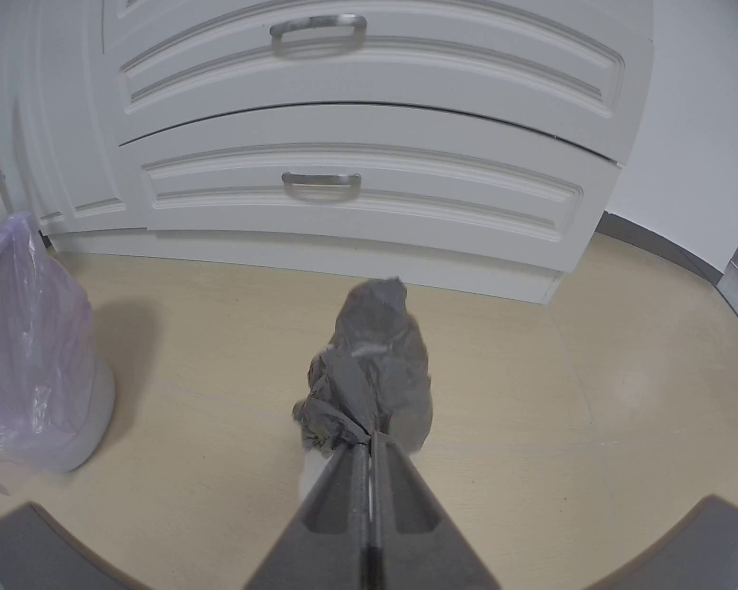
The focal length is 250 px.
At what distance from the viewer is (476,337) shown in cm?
32.6

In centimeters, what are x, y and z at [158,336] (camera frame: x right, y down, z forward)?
(-32.5, 6.0, 30.5)

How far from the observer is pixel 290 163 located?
300 millimetres

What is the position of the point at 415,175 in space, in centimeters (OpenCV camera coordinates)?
(5.7, -14.8, 28.8)

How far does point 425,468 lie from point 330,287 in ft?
0.958

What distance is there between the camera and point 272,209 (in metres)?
0.344

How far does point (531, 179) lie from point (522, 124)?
69 millimetres

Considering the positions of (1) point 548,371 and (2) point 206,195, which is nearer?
(1) point 548,371

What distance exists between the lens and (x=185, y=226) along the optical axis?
0.382m

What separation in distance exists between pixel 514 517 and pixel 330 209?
0.414 meters

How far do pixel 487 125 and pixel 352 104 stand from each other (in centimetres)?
15.5

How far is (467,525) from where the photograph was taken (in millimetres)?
153

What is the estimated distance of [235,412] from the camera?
0.778 feet

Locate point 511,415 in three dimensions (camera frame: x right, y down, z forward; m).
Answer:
(0.163, 0.134, 0.237)

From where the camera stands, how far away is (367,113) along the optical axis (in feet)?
0.813

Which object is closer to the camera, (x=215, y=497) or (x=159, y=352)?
(x=215, y=497)

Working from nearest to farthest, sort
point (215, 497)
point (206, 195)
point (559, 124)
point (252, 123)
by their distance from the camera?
point (215, 497)
point (559, 124)
point (252, 123)
point (206, 195)

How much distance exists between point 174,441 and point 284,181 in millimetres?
347

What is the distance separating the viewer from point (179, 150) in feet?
0.957

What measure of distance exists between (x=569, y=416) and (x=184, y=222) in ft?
2.181

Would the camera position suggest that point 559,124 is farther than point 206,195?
No

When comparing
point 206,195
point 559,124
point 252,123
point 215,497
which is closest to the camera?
point 215,497

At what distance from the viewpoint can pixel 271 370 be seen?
28.3 centimetres
